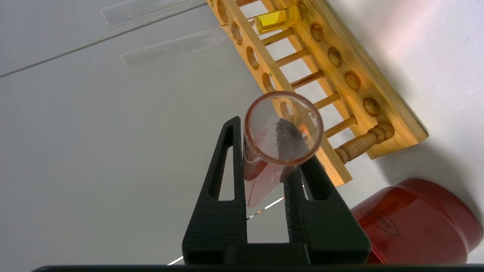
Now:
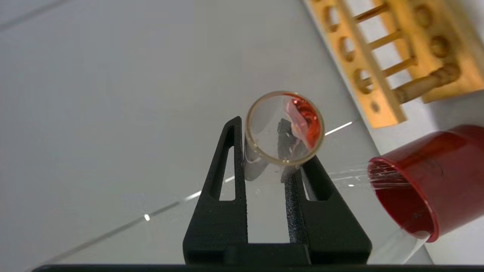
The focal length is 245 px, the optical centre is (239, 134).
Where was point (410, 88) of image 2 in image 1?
[351, 146]
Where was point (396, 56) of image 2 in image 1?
[338, 116]
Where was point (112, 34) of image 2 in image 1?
[62, 102]
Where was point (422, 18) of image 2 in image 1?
[351, 82]
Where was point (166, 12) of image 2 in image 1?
[121, 81]
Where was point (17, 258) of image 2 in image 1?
out of view
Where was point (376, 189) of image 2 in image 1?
hidden
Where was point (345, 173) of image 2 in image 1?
hidden
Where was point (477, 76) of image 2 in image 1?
[408, 133]
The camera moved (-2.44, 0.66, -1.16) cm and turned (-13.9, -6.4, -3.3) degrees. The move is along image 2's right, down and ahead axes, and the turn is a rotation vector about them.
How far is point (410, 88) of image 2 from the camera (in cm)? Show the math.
In image 1: (351, 146)
Lens distortion: small
With the camera's turn undone = (351, 146) rotated by (13.9, 6.4, 3.3) degrees = (389, 93)
Shift in x = 389 − 410 = -21 px
Pixels from centre = 389 − 239 = 150 px
Depth = (focal length × move right − pixels from centre × move ahead) ÷ shift = (245 × (-2.44) − 150 × (-1.16)) ÷ (-21) = (-597.8 − (-174)) ÷ (-21) = -423.8 ÷ (-21) = 20.2 cm
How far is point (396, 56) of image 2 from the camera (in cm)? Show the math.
In image 1: (338, 116)
Lens distortion: small
With the camera's turn undone = (338, 116) rotated by (13.9, 6.4, 3.3) degrees = (380, 58)
Shift in x = 380 − 396 = -16 px
Pixels from centre = 380 − 239 = 141 px
Depth = (focal length × move right − pixels from centre × move ahead) ÷ shift = (245 × (-2.44) − 141 × (-1.16)) ÷ (-16) = (-597.8 − (-163.56)) ÷ (-16) = -434.24 ÷ (-16) = 27.1 cm
